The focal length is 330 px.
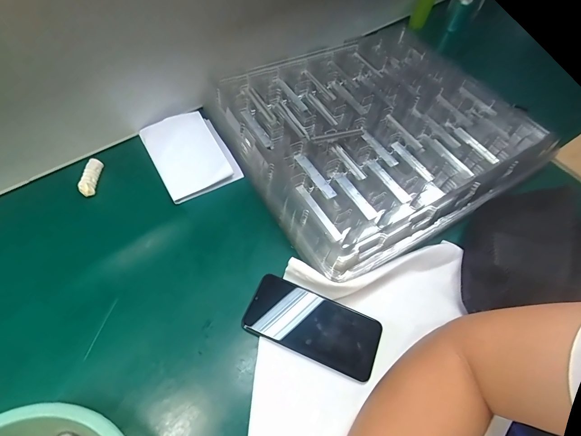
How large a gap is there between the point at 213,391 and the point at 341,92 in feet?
1.566

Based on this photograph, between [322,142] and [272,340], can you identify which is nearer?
[272,340]

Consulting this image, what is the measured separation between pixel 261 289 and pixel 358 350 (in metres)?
0.131

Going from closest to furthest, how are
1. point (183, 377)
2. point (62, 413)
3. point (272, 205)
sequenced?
1. point (62, 413)
2. point (183, 377)
3. point (272, 205)

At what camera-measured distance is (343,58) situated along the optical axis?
60.0 centimetres

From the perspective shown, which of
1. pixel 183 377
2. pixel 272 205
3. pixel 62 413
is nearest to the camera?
pixel 62 413

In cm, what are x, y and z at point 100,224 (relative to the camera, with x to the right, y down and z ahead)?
(-25.3, 0.8, 43.5)

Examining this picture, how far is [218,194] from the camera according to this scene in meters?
0.477

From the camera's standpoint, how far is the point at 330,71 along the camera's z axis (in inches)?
22.74

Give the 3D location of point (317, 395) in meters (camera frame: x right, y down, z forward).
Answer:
(0.029, 0.190, 0.351)

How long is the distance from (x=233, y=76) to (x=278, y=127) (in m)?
0.134

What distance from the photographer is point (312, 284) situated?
0.391 m

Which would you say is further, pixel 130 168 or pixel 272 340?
pixel 130 168

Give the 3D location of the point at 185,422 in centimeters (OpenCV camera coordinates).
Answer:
(-10.6, 20.5, 32.9)

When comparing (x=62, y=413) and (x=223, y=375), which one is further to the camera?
(x=223, y=375)

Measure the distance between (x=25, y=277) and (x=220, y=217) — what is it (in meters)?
0.241

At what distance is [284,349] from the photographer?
0.365 metres

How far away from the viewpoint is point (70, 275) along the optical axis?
15.73 inches

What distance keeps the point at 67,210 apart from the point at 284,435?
39.3 cm

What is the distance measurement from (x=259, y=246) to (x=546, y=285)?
1.115 ft

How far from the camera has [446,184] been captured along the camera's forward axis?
46.2 cm

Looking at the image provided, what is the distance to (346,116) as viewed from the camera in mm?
524

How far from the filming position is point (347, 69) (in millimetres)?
592
